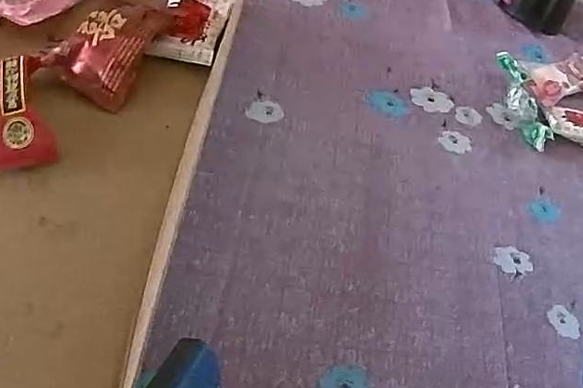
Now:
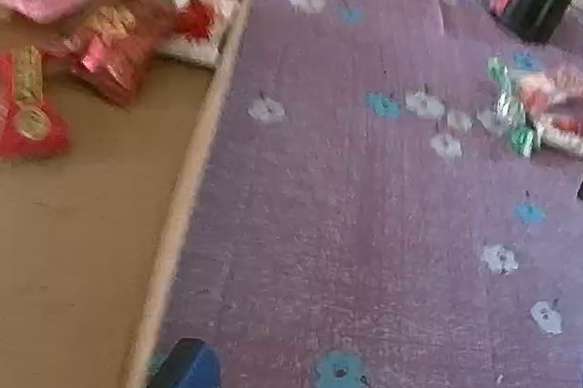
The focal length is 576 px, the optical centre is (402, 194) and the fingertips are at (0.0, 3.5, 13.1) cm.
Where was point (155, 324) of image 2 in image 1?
[147, 342]
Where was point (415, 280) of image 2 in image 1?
[423, 289]
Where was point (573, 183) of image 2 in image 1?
out of view
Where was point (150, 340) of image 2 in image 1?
[141, 359]
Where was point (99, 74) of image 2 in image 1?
[88, 80]
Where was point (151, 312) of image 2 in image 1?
[142, 330]
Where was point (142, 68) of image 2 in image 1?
[132, 71]
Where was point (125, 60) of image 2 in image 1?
[115, 64]
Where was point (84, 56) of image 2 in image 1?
[73, 62]
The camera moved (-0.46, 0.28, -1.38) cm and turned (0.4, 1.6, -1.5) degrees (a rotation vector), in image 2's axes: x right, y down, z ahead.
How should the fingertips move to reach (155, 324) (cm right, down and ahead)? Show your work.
Match in image 1: (147, 342)
Lens distortion: too large to triangulate
Depth by eye ≈ 15.4 cm
Right of the camera ≈ -7.2 cm
Down from the camera ≈ 3.8 cm
Offset = (right, down, depth) − fingertips = (-7.2, 3.8, 15.4) − (0.0, 3.5, 13.1) = (-7.2, 0.3, 2.3) cm
If I closed now, would that point be between the fingertips? no
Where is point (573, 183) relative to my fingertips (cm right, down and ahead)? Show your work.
Match in image 1: out of view, so can't triangulate
Depth by eye ≈ 35.7 cm
Right of the camera ≈ 10.9 cm
Down from the camera ≈ -0.7 cm
Offset = (right, down, depth) − fingertips = (10.9, -0.7, 35.7) − (0.0, 3.5, 13.1) = (10.9, -4.2, 22.6) cm
If I closed now, would that point be between the fingertips? no
